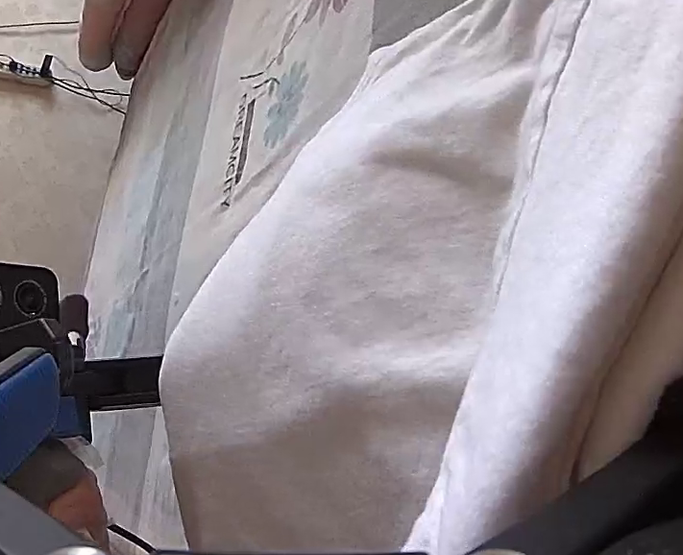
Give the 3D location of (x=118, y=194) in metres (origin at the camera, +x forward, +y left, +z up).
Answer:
(1.253, 0.406, 0.147)

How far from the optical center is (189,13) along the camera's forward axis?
3.405ft

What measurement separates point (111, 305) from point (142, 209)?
159 millimetres

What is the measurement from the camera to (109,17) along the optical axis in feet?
4.551

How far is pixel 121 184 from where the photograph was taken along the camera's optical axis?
4.090 ft

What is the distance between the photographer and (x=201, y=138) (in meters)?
0.726

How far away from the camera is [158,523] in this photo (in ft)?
1.791

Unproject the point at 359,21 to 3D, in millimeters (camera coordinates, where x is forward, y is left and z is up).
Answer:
(411, -12, 153)

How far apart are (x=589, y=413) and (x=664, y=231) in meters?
0.027

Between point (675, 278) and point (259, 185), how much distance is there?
1.454ft

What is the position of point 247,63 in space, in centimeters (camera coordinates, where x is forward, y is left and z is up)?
(62.6, 8.5, 19.4)

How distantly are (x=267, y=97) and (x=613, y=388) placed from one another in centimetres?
49.5

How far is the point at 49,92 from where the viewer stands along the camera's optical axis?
2.090 m

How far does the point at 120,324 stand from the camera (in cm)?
91.0

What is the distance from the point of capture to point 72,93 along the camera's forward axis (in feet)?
6.970

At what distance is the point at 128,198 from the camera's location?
1124mm
